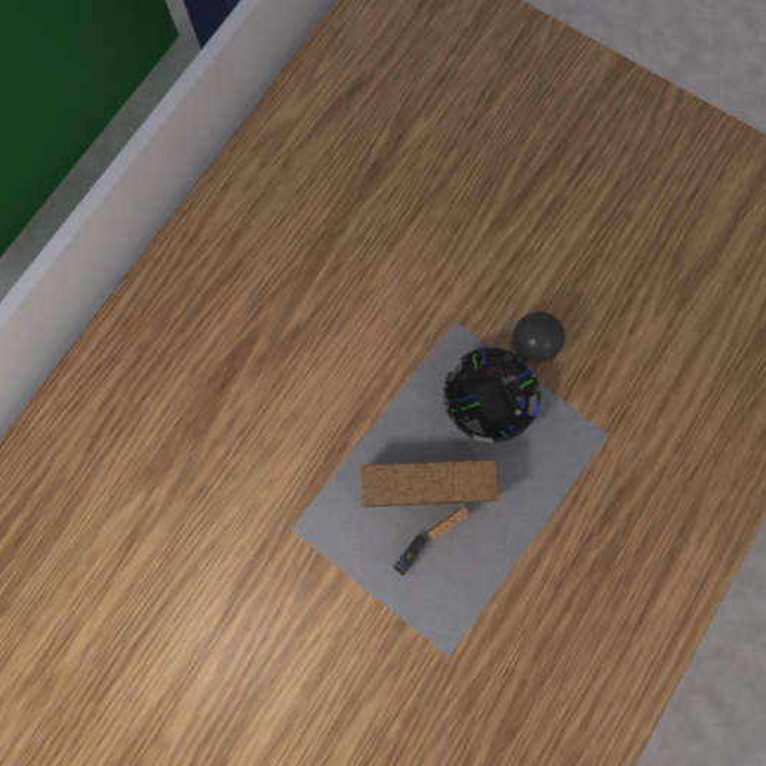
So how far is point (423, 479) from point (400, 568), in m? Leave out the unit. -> 0.119
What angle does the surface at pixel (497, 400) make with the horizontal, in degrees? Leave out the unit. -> 0
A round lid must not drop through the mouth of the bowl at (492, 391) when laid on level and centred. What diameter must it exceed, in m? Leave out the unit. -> 0.113
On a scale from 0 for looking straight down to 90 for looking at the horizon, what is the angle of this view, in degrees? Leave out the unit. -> 13
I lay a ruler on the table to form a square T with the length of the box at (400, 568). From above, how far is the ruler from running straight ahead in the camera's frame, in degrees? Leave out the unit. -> 52
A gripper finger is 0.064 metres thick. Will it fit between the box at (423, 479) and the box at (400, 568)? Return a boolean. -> false
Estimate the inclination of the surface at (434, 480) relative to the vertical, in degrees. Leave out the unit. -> 90
